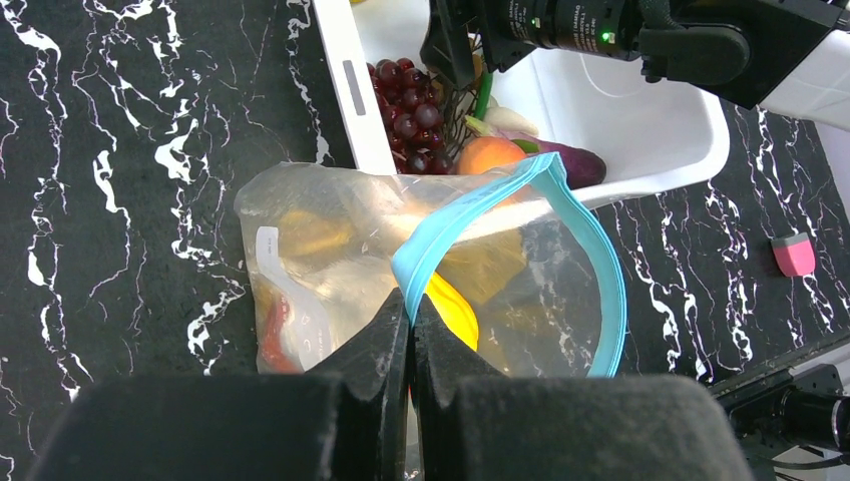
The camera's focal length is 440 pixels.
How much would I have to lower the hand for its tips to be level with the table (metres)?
The fingertips are 0.250 m off the table.

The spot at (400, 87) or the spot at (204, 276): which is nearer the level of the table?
Of the spot at (400, 87) and the spot at (204, 276), the spot at (204, 276) is lower.

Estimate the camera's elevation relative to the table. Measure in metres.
The camera is 0.394 m above the table.

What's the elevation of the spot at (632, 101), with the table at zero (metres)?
The spot at (632, 101) is 0.079 m above the table.

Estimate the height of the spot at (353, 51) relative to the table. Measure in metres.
Relative to the table, the height of the spot at (353, 51) is 0.145 m.

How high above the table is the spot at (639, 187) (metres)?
The spot at (639, 187) is 0.143 m above the table.

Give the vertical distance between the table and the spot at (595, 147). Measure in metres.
Measured up from the table, the spot at (595, 147) is at 0.026 m.

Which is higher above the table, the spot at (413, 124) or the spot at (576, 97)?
The one that's higher is the spot at (413, 124).

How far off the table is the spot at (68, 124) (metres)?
Relative to the table, the height of the spot at (68, 124) is 0.000 m.

